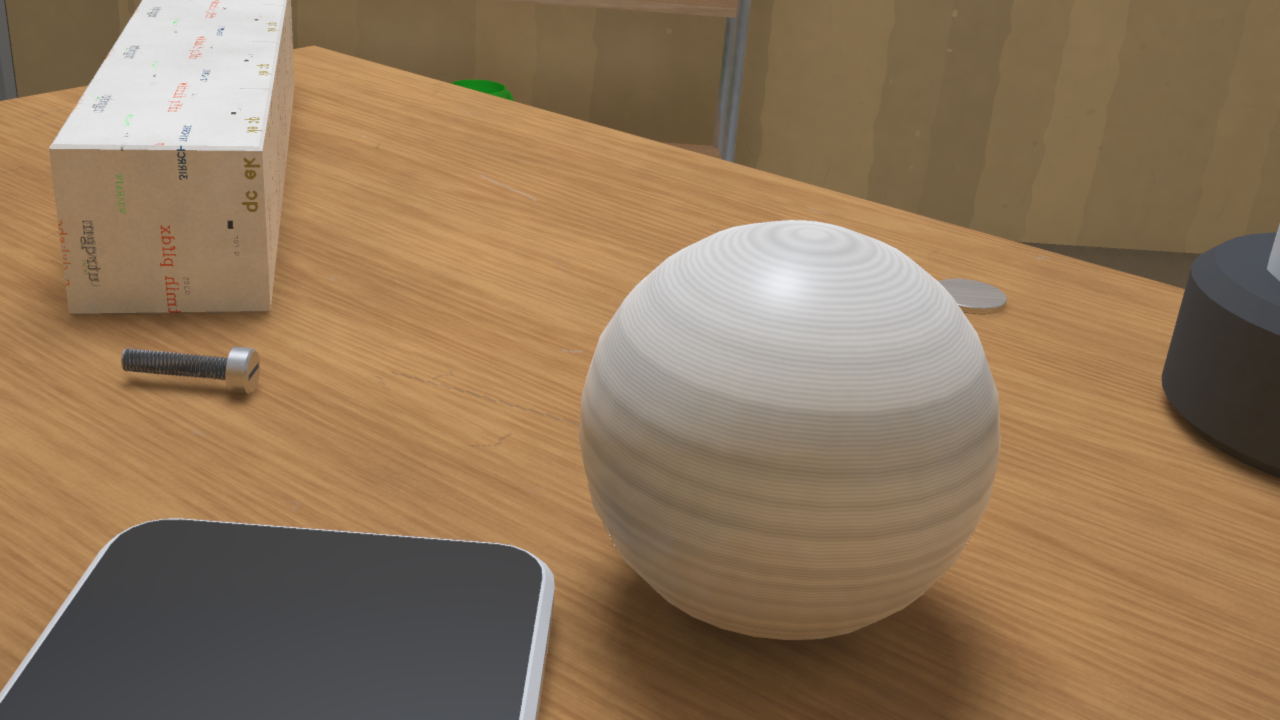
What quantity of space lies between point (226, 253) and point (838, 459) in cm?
17.8

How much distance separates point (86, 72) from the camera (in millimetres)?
2455

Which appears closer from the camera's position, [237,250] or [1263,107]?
[237,250]

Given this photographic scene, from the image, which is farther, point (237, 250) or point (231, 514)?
point (237, 250)

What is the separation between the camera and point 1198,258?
0.981 feet

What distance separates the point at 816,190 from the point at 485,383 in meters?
0.175

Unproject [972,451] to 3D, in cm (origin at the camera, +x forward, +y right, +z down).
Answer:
(18.8, 4.7, 1.3)

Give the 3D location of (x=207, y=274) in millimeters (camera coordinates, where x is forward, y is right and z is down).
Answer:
(304, -99, -20)

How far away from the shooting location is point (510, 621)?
20.0cm

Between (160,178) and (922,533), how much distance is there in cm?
19.1

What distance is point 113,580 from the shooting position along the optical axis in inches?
7.96

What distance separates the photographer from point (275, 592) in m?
0.202

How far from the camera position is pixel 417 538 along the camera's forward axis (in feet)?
0.716

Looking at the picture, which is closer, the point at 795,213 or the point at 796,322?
the point at 796,322

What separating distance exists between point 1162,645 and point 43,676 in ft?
0.566

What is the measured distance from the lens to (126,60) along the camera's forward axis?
0.352 meters

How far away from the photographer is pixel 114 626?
0.192 m
